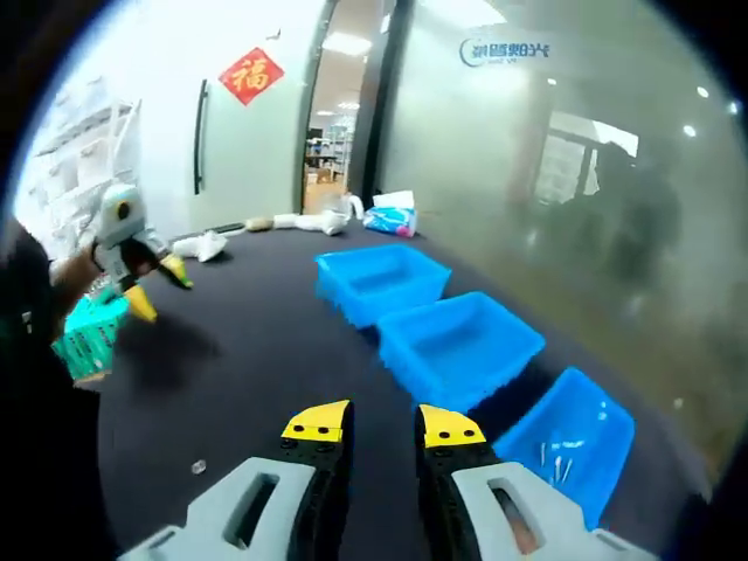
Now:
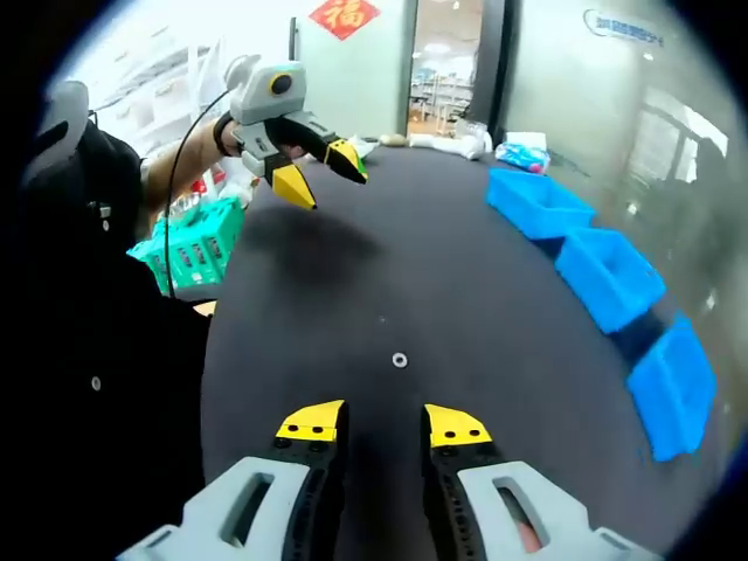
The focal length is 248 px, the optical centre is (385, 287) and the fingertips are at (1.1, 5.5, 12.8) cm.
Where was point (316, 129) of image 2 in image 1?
[153, 246]
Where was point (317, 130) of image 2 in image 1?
[154, 247]
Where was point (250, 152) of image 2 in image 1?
[111, 276]
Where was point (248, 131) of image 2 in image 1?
[109, 255]
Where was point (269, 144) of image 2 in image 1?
[123, 266]
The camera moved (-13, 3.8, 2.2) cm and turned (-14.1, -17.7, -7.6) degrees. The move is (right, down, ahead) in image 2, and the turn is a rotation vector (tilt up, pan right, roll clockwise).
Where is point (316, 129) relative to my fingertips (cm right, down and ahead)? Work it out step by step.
In image 1: (153, 246)
Lens distortion: too large to triangulate
Depth by eye ≈ 21.8 cm
Right of the camera ≈ -7.4 cm
Down from the camera ≈ -17.0 cm
From the fingertips = (right, down, depth) - fingertips = (-7.4, -17.0, 21.8) - (1.1, 5.5, 12.8) = (-8.5, -22.5, 9.0) cm
If I closed now, would that point be between the fingertips? no
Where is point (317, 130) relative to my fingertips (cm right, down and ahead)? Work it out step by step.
In image 1: (154, 247)
Lens distortion: too large to triangulate
Depth by eye ≈ 21.7 cm
Right of the camera ≈ -7.2 cm
Down from the camera ≈ -16.7 cm
From the fingertips = (right, down, depth) - fingertips = (-7.2, -16.7, 21.7) - (1.1, 5.5, 12.8) = (-8.3, -22.2, 8.9) cm
If I closed now, would that point be between the fingertips? no
